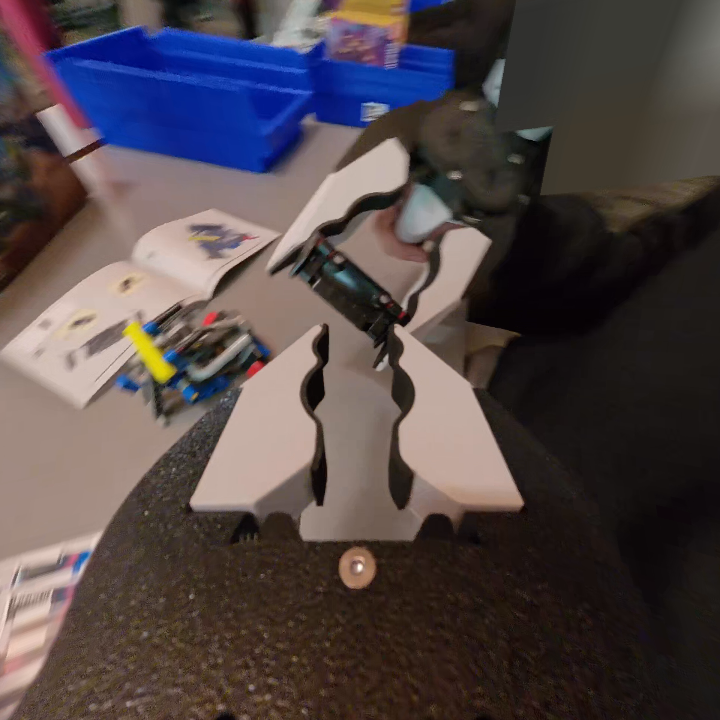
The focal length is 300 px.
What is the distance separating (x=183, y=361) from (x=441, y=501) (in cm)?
19.4

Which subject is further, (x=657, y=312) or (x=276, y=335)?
(x=276, y=335)

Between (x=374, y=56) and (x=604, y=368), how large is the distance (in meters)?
0.710

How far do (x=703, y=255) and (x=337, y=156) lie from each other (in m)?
0.487

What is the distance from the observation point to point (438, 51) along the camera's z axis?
66.1cm

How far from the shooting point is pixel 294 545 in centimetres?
5.3

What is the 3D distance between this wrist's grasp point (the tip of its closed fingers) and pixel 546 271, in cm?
22.2

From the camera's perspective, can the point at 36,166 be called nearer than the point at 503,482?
No

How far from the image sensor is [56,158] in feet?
1.117

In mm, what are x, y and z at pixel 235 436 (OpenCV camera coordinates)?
(-32, 20, 78)

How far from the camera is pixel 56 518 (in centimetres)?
19.3

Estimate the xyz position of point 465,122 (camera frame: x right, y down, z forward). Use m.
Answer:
(0.060, -0.136, 0.173)

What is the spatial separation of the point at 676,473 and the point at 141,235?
50.2 centimetres

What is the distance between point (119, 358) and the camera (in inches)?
9.88

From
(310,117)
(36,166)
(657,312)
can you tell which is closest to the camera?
(657,312)

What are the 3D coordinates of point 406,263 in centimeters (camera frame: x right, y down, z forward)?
(5.6, -11.5, 36.0)

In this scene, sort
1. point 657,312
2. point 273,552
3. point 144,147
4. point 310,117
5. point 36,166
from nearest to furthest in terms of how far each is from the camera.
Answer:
point 273,552 → point 657,312 → point 36,166 → point 144,147 → point 310,117

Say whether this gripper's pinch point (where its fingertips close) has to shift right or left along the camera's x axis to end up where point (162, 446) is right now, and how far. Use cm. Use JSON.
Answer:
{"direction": "left", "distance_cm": 14.5}

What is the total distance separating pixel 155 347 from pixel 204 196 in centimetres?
31.4

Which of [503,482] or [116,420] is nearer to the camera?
[503,482]

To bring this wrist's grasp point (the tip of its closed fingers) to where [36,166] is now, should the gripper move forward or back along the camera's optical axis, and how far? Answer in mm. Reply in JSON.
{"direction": "forward", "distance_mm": 167}

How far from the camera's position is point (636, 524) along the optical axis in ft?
0.498

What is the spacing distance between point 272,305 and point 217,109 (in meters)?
0.294

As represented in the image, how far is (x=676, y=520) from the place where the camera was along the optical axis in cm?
13.9

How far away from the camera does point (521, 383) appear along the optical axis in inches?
10.52

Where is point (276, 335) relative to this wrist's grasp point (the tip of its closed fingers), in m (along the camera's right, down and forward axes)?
(-0.079, -0.009, 0.135)

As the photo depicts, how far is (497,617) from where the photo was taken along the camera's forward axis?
0.146 feet
